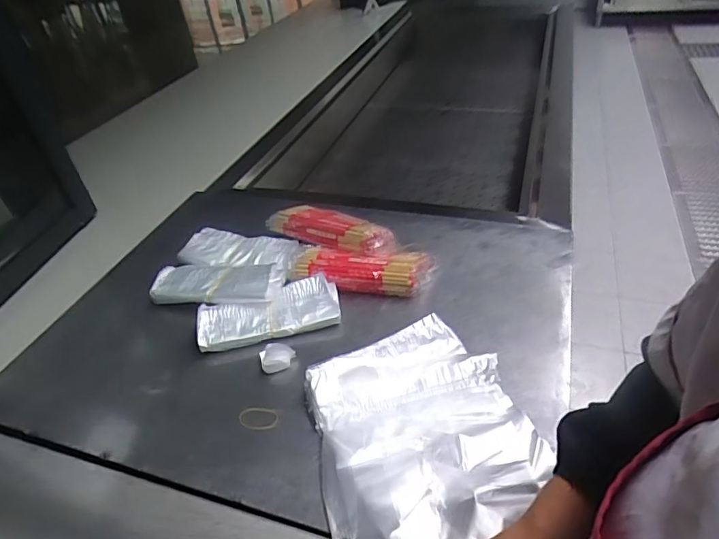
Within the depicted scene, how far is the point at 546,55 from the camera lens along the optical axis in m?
2.009

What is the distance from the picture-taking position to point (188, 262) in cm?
85.0

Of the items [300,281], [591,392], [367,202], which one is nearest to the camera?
[300,281]

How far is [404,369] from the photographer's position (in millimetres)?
628

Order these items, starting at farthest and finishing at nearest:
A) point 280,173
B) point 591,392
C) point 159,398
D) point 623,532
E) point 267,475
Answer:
point 591,392 → point 280,173 → point 159,398 → point 267,475 → point 623,532

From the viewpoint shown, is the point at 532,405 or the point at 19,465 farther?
the point at 19,465

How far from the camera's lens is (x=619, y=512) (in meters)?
0.246

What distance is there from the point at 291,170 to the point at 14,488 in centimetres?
96.2

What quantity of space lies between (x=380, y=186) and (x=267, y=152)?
324mm

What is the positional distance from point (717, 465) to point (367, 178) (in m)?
1.141

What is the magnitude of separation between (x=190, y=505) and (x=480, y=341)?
42.3 centimetres

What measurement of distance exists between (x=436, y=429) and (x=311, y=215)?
1.462 feet

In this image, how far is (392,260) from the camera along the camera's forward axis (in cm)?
77.6

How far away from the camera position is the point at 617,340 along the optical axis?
1836 mm

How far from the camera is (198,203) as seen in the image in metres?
1.064

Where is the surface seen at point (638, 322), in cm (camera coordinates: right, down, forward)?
(120.0, 23.0, 208.5)

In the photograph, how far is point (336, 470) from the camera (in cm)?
54.5

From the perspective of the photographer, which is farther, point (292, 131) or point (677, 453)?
point (292, 131)

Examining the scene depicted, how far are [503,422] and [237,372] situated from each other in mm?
369

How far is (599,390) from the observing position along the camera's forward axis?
171.2 cm

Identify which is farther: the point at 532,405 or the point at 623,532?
the point at 532,405

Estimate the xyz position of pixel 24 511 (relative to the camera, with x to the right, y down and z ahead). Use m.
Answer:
(-0.673, 0.487, 0.975)

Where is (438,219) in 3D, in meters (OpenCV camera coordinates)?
(0.150, -0.095, 0.922)
